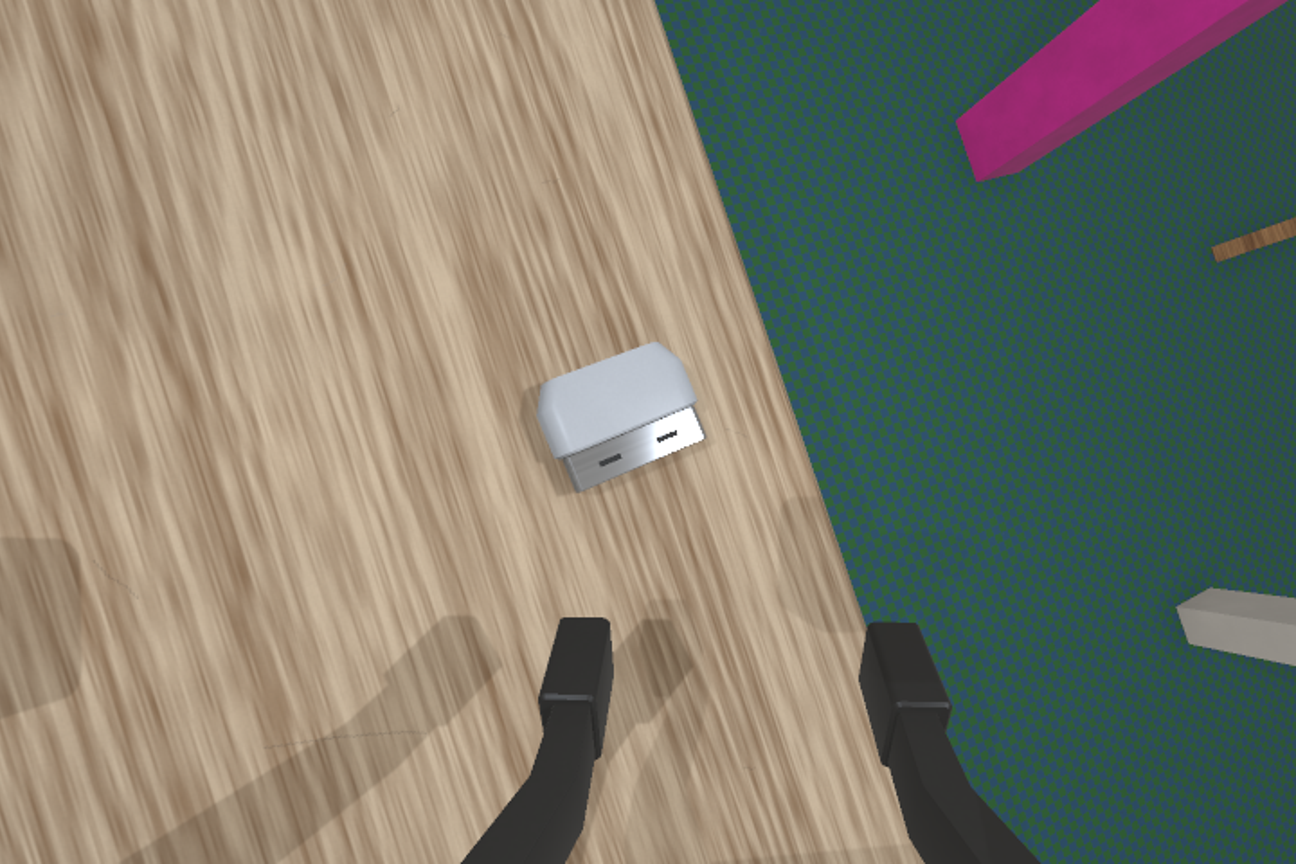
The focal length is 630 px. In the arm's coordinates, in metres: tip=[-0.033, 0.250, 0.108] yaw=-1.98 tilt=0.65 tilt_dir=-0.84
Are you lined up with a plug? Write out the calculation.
Plug: at (620, 414)
Spot straight below the gripper: (667, 606)
Offset right in the image ≈ -0.015 m
Offset up in the image ≈ 0.046 m
Image right, in the arm's axes = (cos(yaw), sin(yaw)) = (cos(-1.98), sin(-1.98)) = (-0.398, -0.917)
Image up, in the arm's axes = (-sin(yaw), cos(yaw)) = (0.917, -0.398)
Move = offset right × image right + offset up × image up = -0.015 × (-0.398, -0.917) + 0.046 × (0.917, -0.398) = (0.048, -0.005) m
Goal = tip + move = (-0.033, 0.250) + (0.048, -0.005) = (0.015, 0.245) m
Distance to move = √(0.048² + (-0.005)²) = 0.048 m
Lined up (within 0.02 m)? 0.048 ≥ 0.02, so no
